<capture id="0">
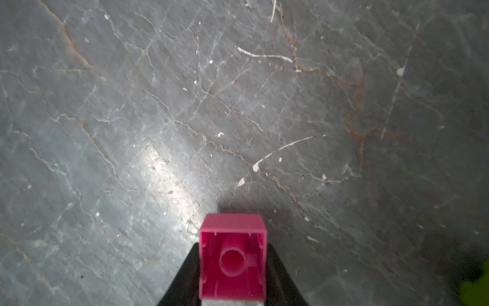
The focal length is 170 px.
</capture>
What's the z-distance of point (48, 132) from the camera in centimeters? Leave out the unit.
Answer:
11.3
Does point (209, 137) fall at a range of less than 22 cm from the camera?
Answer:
yes
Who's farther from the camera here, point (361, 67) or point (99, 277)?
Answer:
point (99, 277)
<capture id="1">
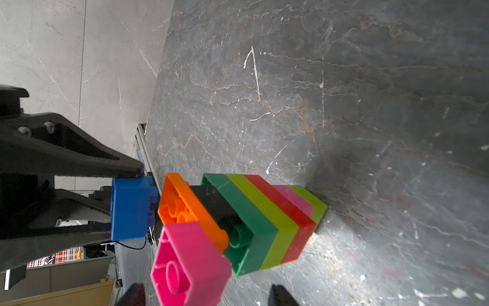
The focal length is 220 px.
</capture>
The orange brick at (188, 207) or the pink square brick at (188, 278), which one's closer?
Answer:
pink square brick
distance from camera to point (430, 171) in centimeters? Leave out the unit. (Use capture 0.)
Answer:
9.6
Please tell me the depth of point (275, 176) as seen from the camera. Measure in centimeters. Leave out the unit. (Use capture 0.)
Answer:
10.3
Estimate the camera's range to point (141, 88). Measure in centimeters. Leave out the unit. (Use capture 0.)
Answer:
10.7
